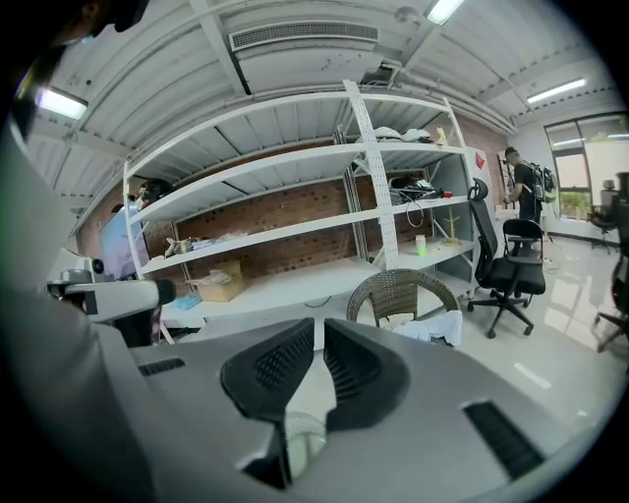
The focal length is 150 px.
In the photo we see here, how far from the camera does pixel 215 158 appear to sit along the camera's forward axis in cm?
111.8

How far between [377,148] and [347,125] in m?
0.621

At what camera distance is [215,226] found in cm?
138.1

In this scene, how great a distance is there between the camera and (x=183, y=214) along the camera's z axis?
116.5 cm

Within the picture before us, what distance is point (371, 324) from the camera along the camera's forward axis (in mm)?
1045

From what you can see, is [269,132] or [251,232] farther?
[251,232]

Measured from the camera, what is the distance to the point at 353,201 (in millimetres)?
1410

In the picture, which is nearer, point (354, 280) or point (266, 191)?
point (354, 280)

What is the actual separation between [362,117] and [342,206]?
84.2 centimetres

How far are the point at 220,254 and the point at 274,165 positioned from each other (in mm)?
1184

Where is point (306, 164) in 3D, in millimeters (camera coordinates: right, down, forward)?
(-94, -569, 921)

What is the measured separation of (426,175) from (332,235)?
1.319 metres

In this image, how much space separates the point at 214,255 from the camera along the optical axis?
1.424 m

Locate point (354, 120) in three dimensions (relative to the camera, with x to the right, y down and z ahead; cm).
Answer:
(30.0, -112.8, 104.4)

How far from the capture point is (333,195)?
4.777 feet

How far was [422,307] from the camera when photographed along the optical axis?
1.093 m

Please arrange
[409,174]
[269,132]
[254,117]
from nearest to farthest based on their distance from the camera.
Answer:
[254,117], [269,132], [409,174]
